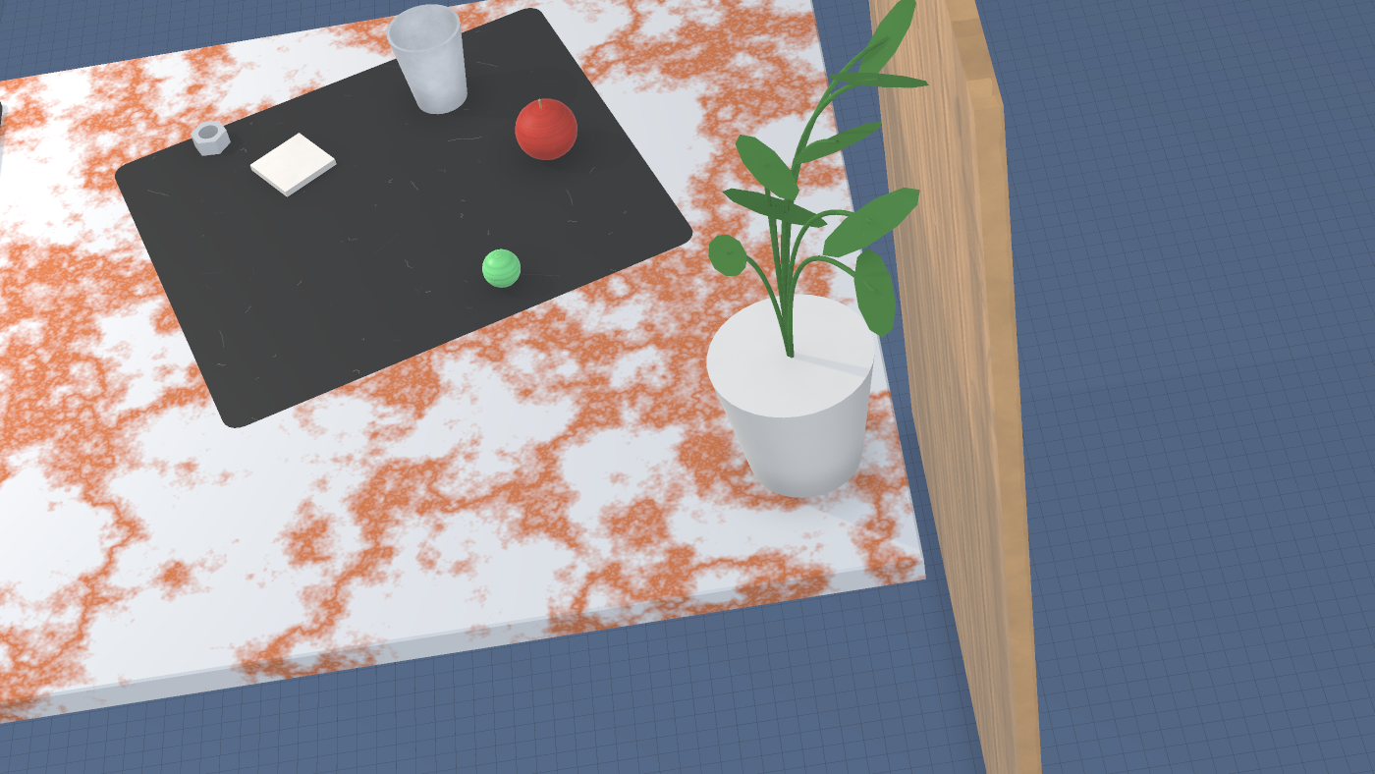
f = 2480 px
**Tell me the distance between the camera and the ball at pixel <501, 268>. [m] Round it.**
2.3

**Looking at this photo, is the spot at <1173, 128> farther from the camera than the cup at pixel <430, 56>?**
Yes.

**The nut at pixel <210, 138> is how far from the camera? [m] Round it.**
2.5

**For this image, determine the depth of the spot at <803, 489>. [m] Round it.**
2.1

**Between the ball at pixel <501, 268> and the nut at pixel <210, 138>, what's the distance? [m] Round it.**
0.4

